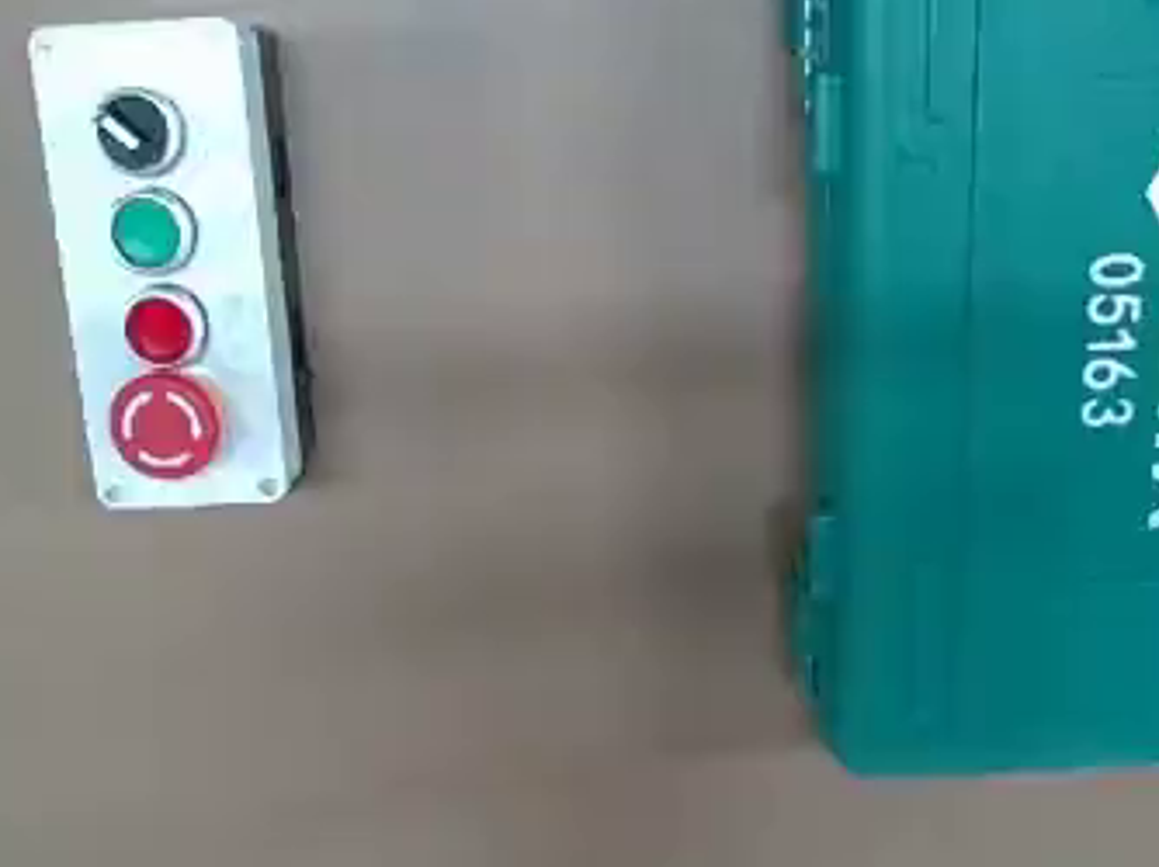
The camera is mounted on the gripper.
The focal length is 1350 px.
Measured across, the larger red emergency stop button @ (168, 428) comes to 4 cm.
The actual distance between the larger red emergency stop button @ (168, 428) and the green button @ (150, 230) is close to 7 cm.
